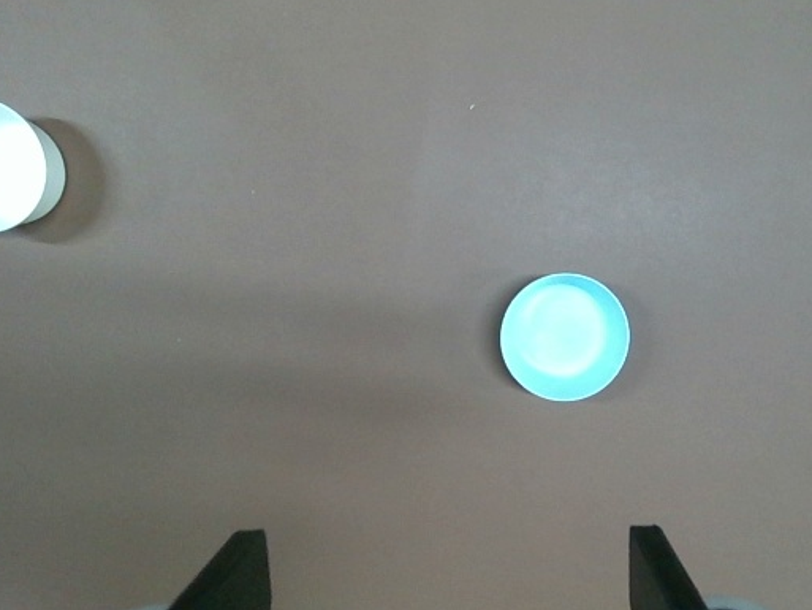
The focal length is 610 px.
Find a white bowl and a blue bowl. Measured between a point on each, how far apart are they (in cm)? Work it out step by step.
White bowl: at (3, 165), depth: about 57.4 cm
Blue bowl: at (565, 338), depth: about 60.8 cm
Difference in the image plane: about 56.0 cm
Depth difference = 60.8 - 57.4 = 3.4 cm
Total distance = sqrt(difference in the image plane^2 + depth difference^2) = sqrt(56.0^2 + 3.4^2) = 56.1 cm
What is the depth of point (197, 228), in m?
0.605
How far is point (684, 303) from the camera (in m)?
0.612
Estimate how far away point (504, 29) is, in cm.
58.0
